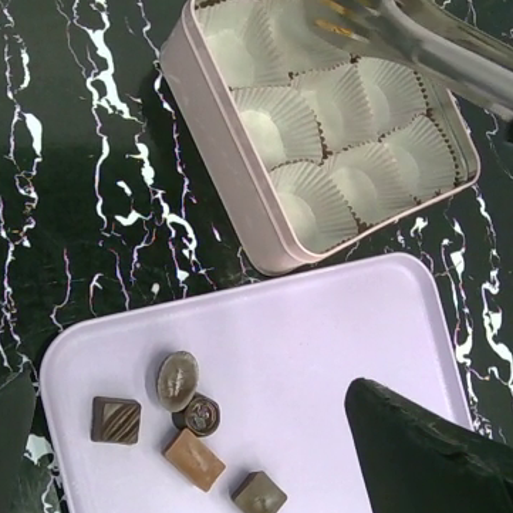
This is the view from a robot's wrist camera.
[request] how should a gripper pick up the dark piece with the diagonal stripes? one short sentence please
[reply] grip it gently by its sides so it doesn't get crushed or smudged.
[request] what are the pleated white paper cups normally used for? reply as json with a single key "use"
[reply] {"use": "holding individual chocolates or small sweets"}
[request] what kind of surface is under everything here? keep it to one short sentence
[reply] it's a dark surface with white marble-like veins.
[request] Does the striped dark square located at (115, 419) fit in 4 cm of space side to side? True or false?
[reply] True
